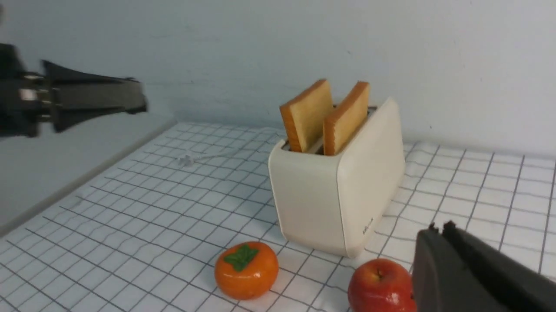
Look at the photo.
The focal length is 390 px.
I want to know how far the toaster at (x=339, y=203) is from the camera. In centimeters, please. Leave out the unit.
49.3
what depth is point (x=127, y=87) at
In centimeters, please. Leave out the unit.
34.1
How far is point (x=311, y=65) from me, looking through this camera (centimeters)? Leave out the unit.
86.8
